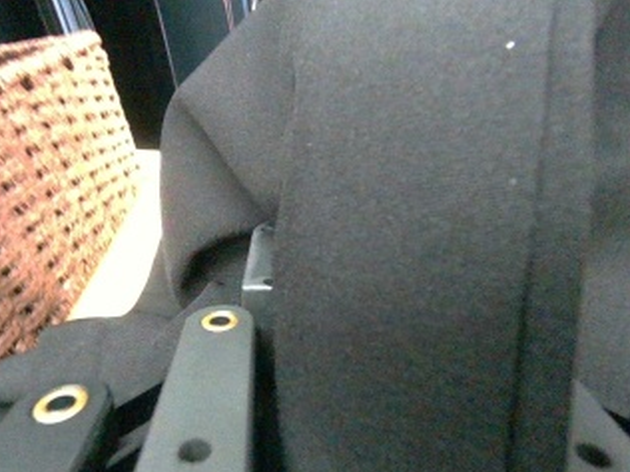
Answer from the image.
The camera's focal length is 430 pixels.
> Give me the depth of the cloth located at <425, 198>. I need it in metres. Tell me briefly.
It's roughly 0.059 m from the lens.
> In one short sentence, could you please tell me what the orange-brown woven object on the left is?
It is a woven basket.
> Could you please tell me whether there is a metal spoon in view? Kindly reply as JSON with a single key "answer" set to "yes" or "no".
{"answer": "no"}
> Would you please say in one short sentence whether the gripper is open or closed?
The gripper is open, with its fingers apart.
